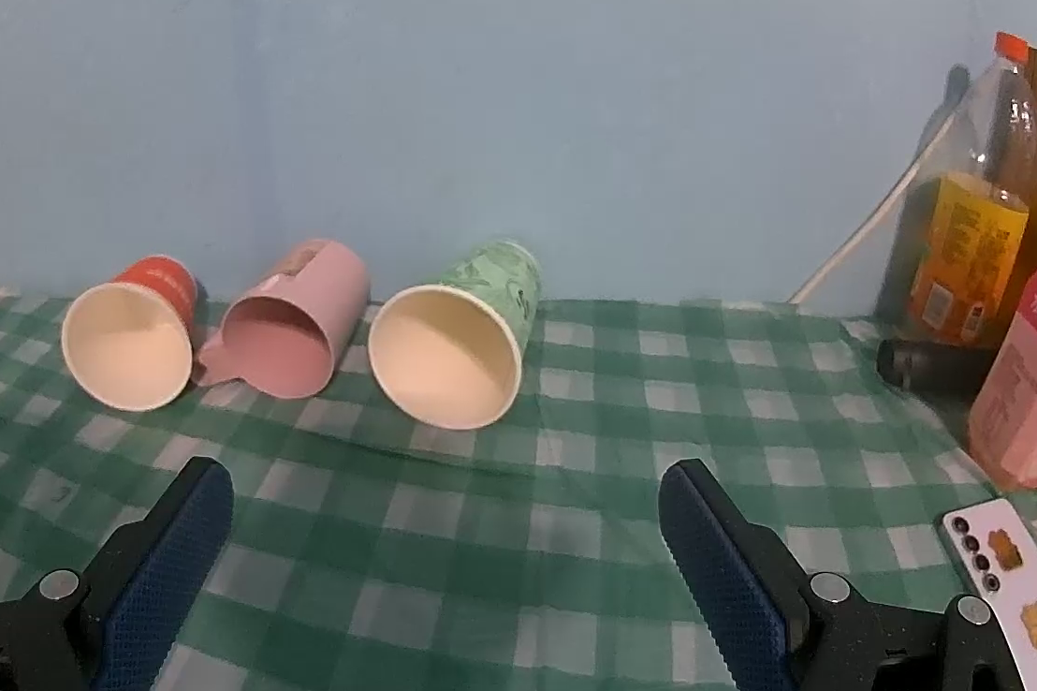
Facing the lens head-on, would the pink handled mug be off to your right or left?
[1] right
[2] left
1
Pushing the pink handled mug leftward: does that bring it nearer the image centre?
[1] yes
[2] no
2
